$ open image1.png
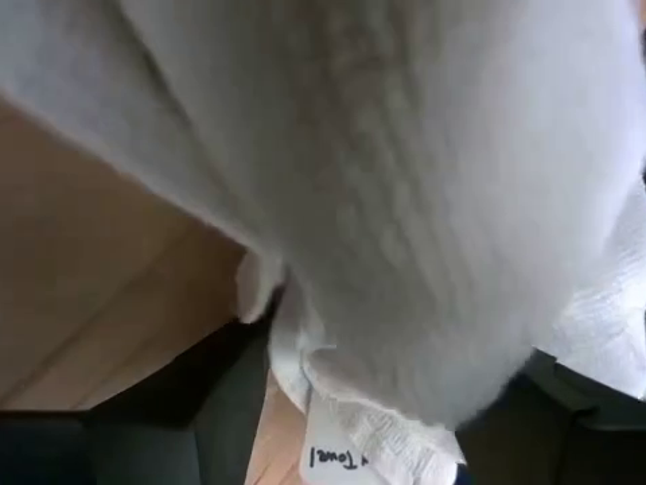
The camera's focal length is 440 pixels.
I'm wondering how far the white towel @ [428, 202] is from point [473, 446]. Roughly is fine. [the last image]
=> 49 millimeters
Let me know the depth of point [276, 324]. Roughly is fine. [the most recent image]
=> 94 millimeters
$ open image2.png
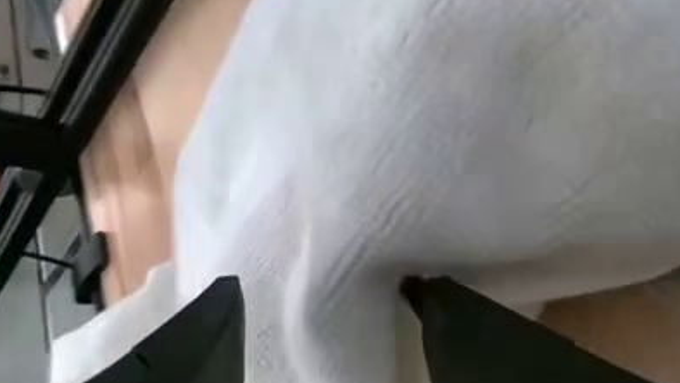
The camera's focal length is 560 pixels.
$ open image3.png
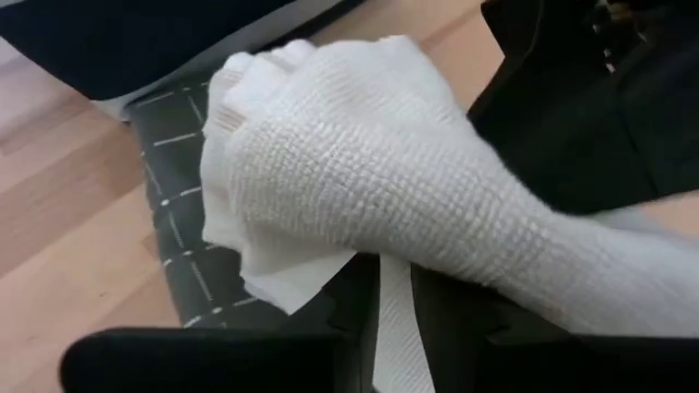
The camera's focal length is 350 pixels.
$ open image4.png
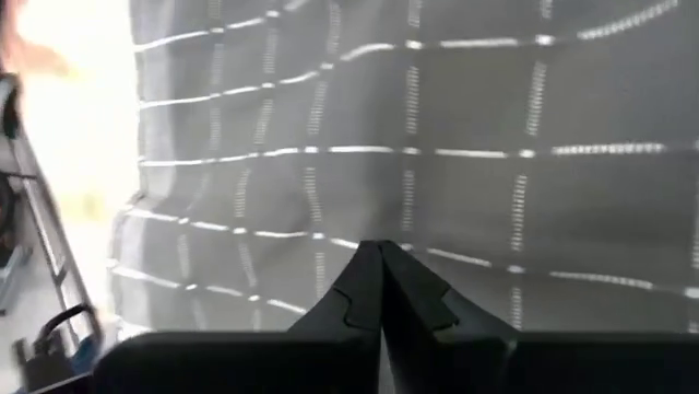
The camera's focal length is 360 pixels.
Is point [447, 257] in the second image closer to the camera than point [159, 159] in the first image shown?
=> no
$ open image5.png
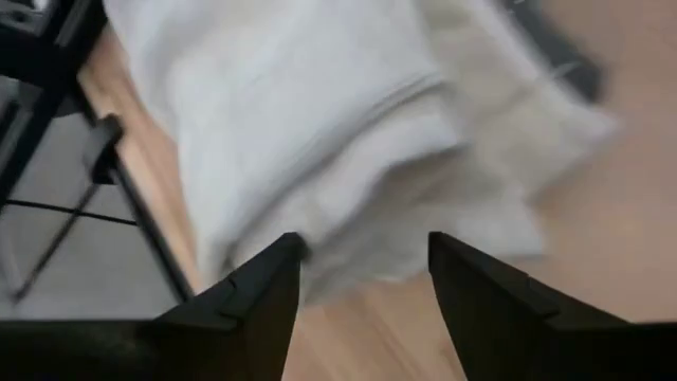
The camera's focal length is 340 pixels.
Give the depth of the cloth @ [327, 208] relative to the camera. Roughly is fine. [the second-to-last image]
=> 139 millimeters
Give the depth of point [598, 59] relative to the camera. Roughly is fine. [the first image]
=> 67 millimeters
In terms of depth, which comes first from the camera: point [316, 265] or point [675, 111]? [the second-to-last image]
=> point [675, 111]
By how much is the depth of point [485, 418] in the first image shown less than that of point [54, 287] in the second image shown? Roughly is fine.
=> 2005 millimeters
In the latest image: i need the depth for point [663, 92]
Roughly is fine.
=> 120 millimeters
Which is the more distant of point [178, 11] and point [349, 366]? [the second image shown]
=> point [178, 11]
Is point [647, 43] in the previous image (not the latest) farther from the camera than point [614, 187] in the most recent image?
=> no
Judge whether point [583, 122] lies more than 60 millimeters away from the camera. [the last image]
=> yes
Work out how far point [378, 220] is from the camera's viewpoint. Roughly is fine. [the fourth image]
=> 127 millimeters
